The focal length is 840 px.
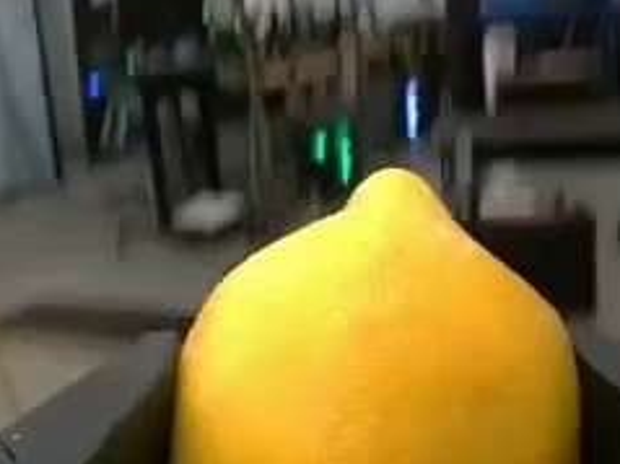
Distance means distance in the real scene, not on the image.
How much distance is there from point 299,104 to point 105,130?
1.178 meters

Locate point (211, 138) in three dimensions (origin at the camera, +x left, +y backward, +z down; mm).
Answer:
(520, -4419, -489)

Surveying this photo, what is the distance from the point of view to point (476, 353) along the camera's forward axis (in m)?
0.083

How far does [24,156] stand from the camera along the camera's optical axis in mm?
4814

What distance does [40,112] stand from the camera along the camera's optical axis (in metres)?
4.787

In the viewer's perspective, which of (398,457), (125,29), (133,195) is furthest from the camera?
(133,195)

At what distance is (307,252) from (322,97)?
4.426m

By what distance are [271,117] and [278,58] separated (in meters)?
0.315

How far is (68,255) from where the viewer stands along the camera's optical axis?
13.405 feet

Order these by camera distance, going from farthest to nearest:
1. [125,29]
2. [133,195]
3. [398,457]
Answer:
[133,195]
[125,29]
[398,457]

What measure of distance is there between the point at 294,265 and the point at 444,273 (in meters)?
0.016

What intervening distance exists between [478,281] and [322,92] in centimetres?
442.7

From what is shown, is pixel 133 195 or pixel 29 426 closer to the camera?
pixel 29 426

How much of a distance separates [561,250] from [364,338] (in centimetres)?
283.2

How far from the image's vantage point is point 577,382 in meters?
0.095

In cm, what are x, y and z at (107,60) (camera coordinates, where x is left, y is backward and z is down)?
(113.9, -470.6, -96.1)

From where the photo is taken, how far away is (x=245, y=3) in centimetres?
469.9

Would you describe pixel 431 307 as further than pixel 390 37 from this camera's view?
No

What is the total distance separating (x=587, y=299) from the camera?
112.01 inches

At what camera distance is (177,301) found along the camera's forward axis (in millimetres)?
3321

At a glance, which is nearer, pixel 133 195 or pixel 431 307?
pixel 431 307

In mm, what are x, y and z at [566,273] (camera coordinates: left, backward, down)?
(-853, -2813, 139)

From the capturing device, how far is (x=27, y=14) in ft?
15.202
